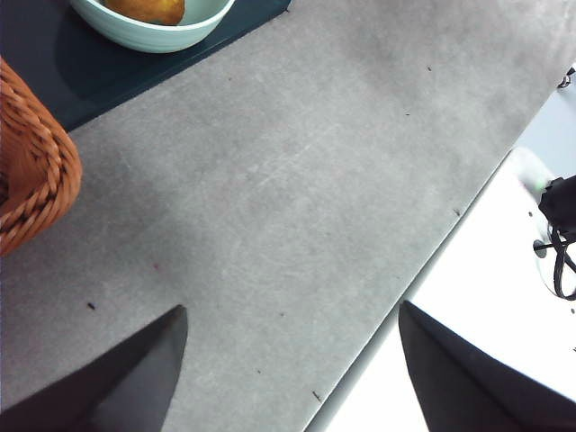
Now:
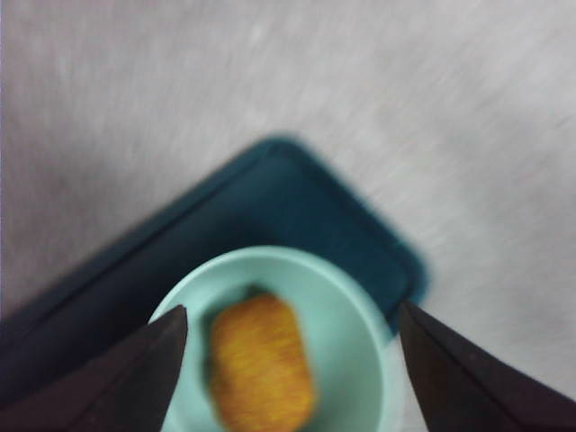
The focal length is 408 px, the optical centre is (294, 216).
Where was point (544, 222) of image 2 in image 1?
out of view
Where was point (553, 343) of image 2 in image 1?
[376, 62]
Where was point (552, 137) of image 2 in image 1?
out of view
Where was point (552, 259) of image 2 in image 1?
[386, 16]
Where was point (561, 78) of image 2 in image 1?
out of view
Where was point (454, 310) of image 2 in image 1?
[305, 23]
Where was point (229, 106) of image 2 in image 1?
out of view
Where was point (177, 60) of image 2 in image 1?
out of view
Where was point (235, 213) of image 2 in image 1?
out of view
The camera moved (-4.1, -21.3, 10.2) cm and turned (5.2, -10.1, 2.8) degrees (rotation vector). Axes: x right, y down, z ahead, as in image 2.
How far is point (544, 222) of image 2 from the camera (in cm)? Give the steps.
In image 1: out of view, so can't triangulate
Depth ≈ 34.0 cm
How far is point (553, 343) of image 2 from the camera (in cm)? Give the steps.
In image 1: (376, 62)
Lens distortion: small
With the camera's turn undone = (376, 62) rotated by (-5.2, 10.1, -2.8) degrees = (444, 91)
Disparity in y = 91 − 343 = -252 px
Pixels from centre = 91 − 216 = -125 px
Depth = (focal length × move down − pixels from centre × move ahead) ÷ disparity = (408 × (-21.3) − (-125) × 10.2) ÷ (-252) = (-8690.4 − (-1275)) ÷ (-252) = -7415.4 ÷ (-252) = 29.4 cm
